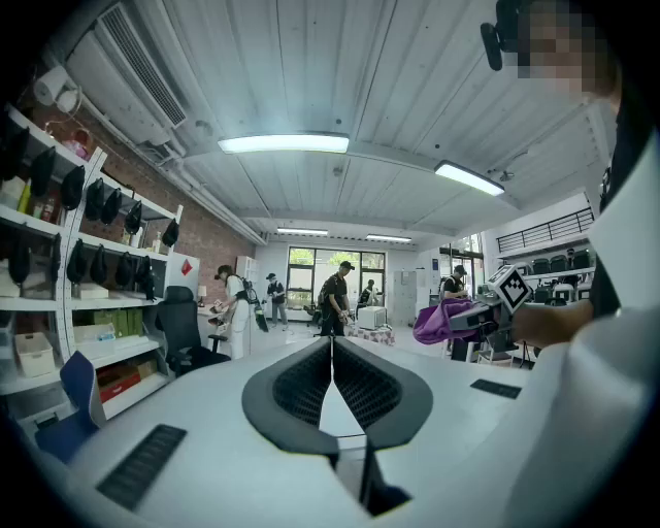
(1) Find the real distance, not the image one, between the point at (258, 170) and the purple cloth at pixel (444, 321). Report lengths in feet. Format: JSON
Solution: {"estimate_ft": 10.0}
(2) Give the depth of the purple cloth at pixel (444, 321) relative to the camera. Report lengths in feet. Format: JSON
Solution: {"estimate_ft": 0.8}
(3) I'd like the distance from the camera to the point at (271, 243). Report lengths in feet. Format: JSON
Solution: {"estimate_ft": 19.4}
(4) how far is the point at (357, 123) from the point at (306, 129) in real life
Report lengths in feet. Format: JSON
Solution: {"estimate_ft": 2.0}
